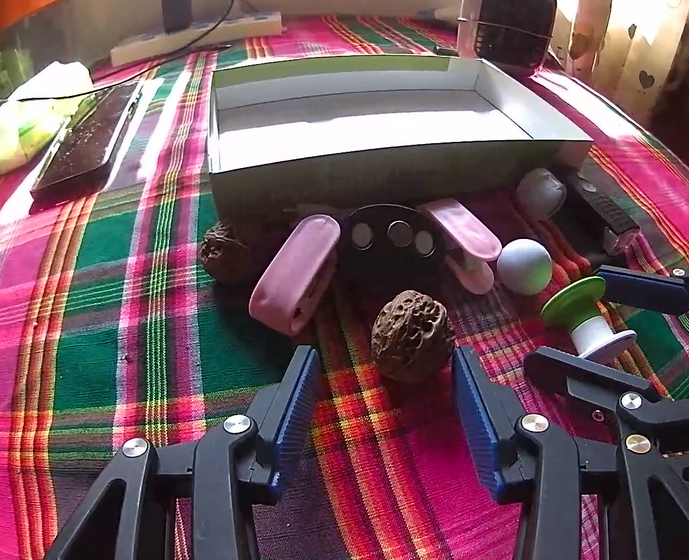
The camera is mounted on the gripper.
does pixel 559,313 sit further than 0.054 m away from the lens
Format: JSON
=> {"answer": true}
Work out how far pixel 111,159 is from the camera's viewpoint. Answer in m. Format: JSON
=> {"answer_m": 0.204}
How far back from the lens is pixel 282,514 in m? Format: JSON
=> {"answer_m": 0.096}
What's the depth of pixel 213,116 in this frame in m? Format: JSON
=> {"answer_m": 0.202}
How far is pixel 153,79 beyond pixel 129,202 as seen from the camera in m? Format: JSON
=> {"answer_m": 0.124}
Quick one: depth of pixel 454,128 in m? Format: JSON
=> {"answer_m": 0.242}
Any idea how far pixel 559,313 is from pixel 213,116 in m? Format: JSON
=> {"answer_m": 0.222}
